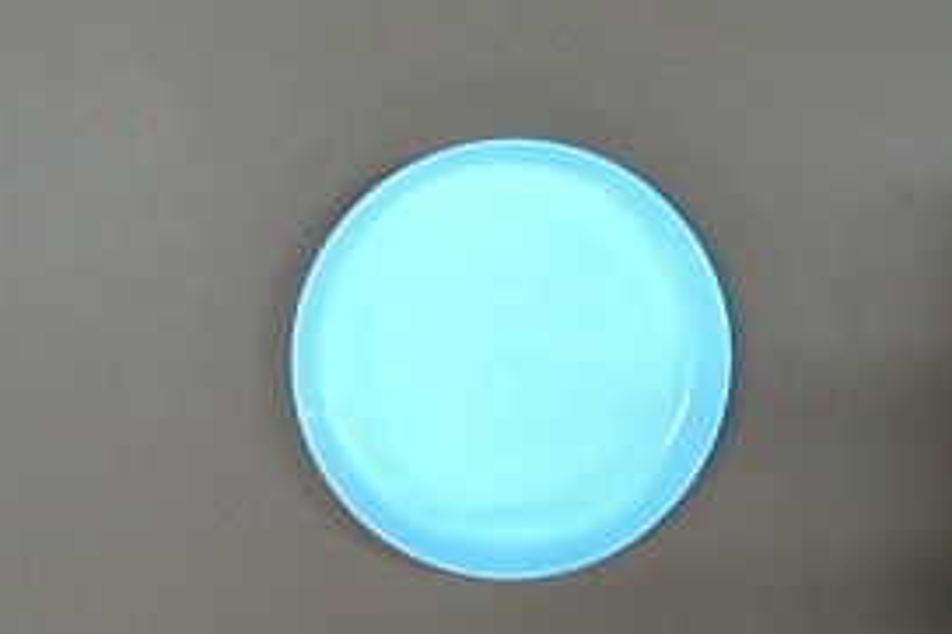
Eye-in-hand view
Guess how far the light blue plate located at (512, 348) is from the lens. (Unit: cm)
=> 58.7
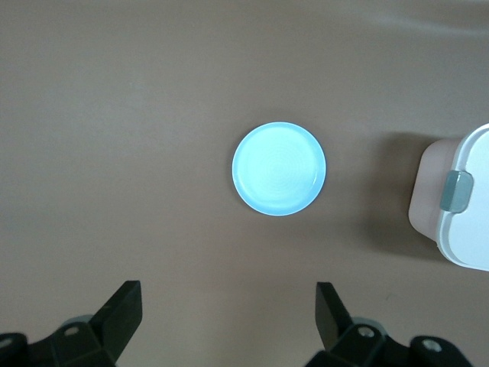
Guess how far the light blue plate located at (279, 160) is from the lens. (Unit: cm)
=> 59.8
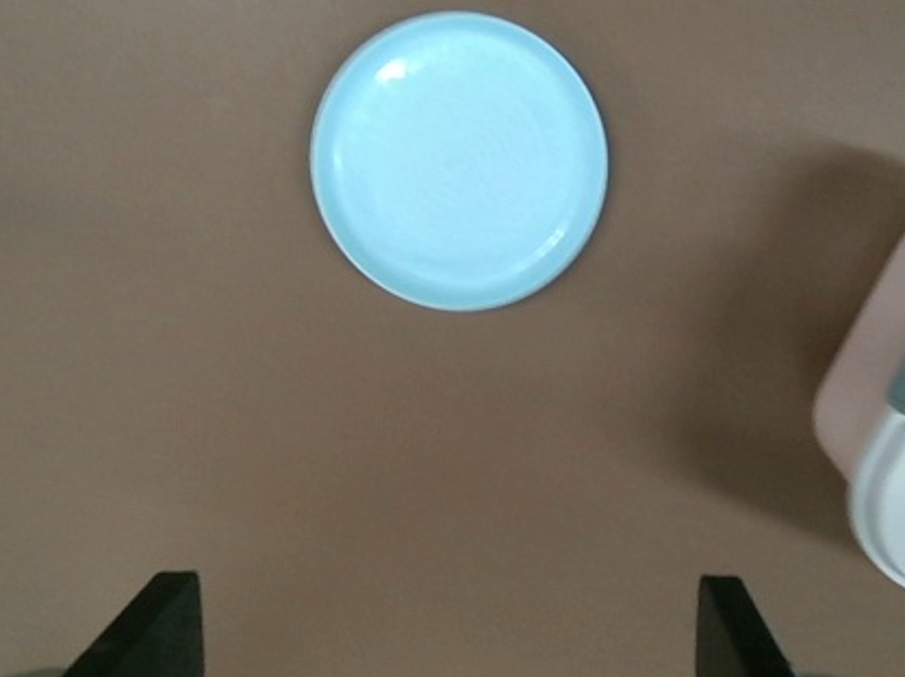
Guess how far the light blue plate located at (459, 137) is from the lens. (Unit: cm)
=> 54.3
